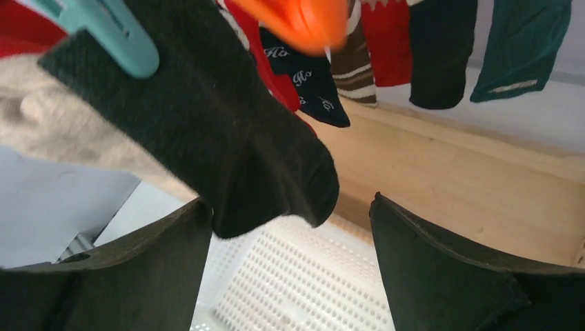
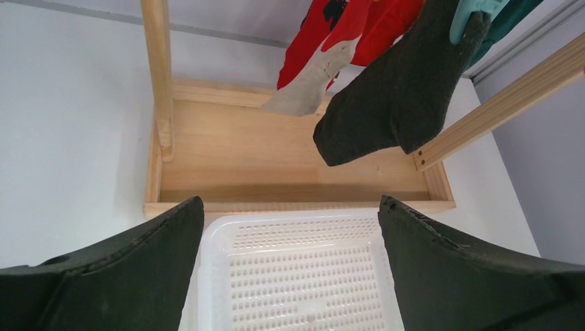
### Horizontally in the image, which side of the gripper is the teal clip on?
right

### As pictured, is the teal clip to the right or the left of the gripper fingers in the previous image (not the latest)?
left

